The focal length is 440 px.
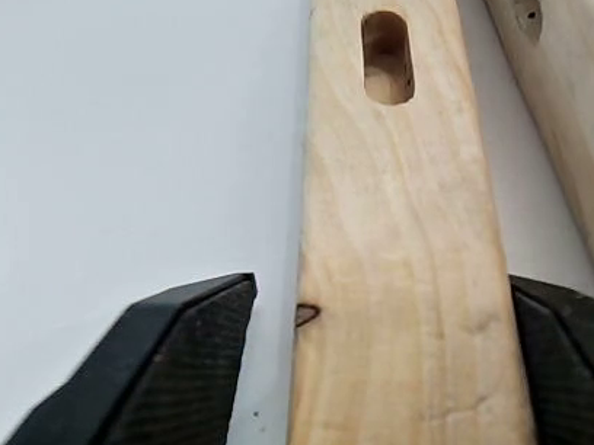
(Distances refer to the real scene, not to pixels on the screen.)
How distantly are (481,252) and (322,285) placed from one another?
0.028 meters

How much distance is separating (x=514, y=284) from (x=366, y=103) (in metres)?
0.046

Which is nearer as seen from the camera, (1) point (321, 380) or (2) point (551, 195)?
(1) point (321, 380)

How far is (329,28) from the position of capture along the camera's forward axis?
102mm

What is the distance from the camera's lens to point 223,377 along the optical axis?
0.265 ft

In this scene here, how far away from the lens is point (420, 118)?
0.282ft

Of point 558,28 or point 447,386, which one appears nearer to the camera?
point 447,386

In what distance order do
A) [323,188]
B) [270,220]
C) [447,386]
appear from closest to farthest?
1. [447,386]
2. [323,188]
3. [270,220]

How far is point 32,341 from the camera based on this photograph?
0.105 m

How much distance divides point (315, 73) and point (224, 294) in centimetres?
5.0

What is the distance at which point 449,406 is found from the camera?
0.061m

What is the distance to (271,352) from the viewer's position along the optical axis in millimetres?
96

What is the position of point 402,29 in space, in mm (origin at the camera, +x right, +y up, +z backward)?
(24, 43, -101)

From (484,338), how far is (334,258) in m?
0.028

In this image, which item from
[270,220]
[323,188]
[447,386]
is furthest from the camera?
[270,220]

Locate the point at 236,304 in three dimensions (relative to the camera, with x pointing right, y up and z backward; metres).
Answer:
(-0.011, -0.016, -0.085)

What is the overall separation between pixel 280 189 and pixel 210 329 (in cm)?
4.7

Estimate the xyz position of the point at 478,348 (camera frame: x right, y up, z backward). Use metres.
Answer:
(0.028, -0.020, -0.064)

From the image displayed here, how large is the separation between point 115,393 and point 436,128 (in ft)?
0.226

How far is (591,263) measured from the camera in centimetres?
8.9

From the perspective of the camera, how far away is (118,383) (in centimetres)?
6.1

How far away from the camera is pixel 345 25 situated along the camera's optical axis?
0.333 feet
